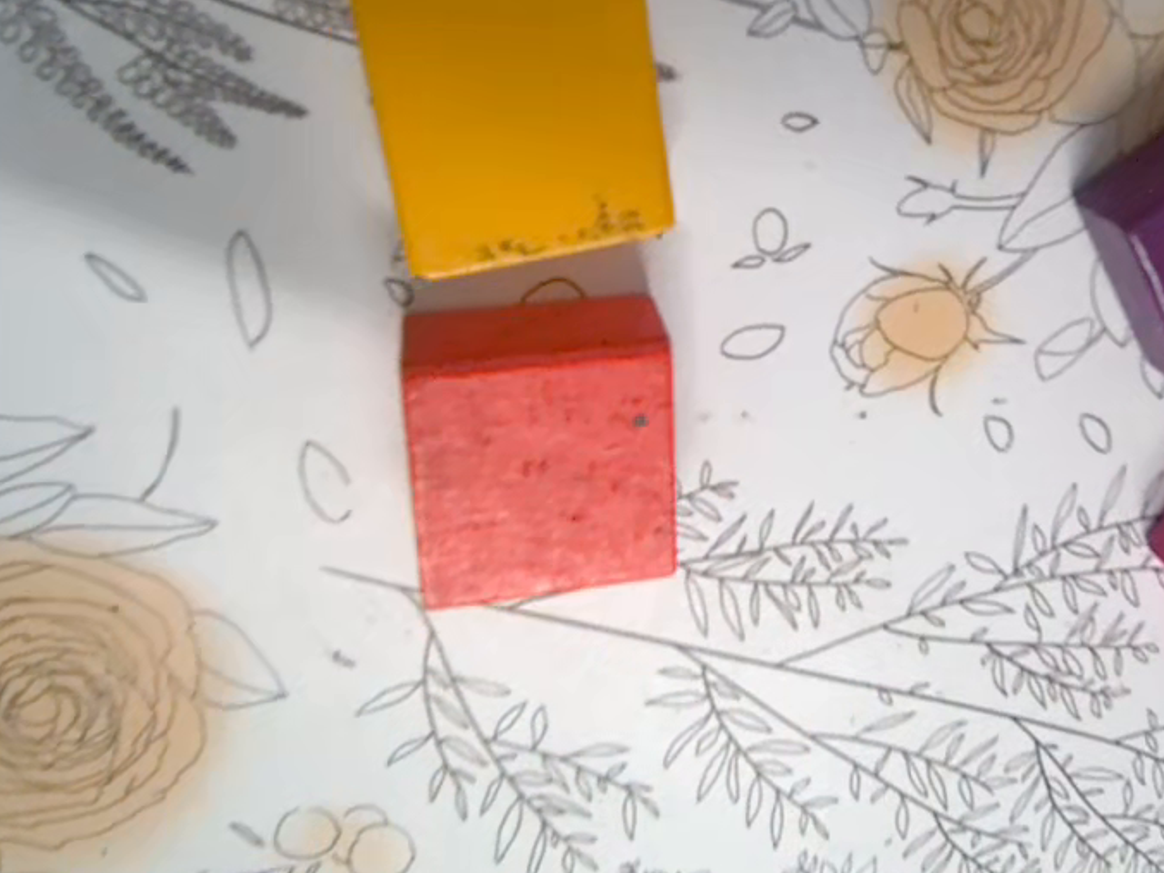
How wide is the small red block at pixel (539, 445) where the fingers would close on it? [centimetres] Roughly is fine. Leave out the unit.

3

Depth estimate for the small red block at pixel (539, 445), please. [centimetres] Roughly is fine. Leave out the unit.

13

